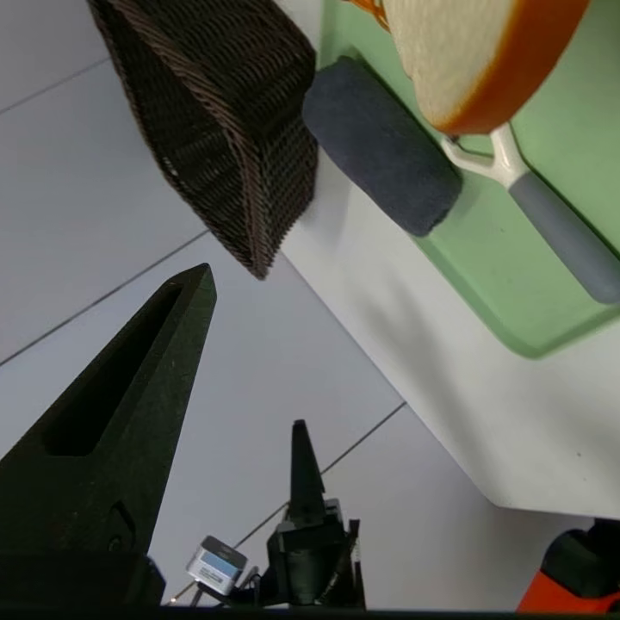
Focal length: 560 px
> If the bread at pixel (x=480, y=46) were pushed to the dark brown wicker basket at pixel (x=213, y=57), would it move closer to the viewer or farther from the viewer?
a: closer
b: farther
b
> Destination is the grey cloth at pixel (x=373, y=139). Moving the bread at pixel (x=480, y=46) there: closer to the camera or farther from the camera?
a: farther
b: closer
a
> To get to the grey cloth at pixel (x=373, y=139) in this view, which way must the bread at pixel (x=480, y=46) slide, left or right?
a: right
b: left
b
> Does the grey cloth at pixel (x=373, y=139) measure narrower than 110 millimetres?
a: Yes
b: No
a
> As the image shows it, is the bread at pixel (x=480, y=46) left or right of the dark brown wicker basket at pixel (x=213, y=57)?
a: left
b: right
b
